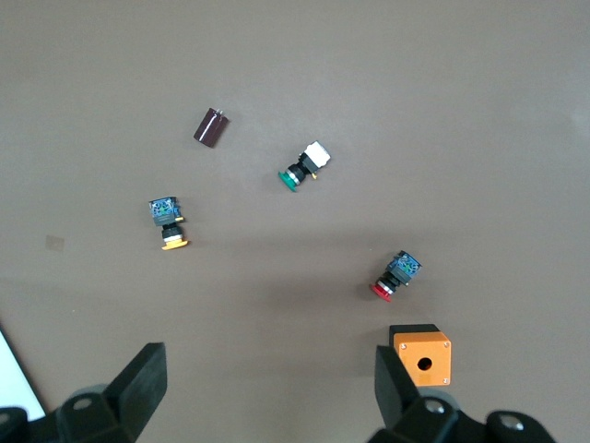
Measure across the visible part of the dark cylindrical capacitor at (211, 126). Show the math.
True size ≈ 5.4 cm
Edge pixels: (202, 142), (221, 110)
Size in pixels = sqrt((221 - 202)^2 + (142 - 110)^2) = 37 px
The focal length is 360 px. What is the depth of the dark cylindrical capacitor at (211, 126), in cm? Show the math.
Distance from the camera = focal length * true size / size in pixels = 360 * 5.4 / 37 = 52.5 cm
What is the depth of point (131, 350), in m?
0.599
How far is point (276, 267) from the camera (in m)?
0.576
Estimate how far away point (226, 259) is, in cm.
57.6
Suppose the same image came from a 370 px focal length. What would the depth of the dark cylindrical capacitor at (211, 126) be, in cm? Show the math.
Distance from the camera = focal length * true size / size in pixels = 370 * 5.4 / 37 = 54.0 cm
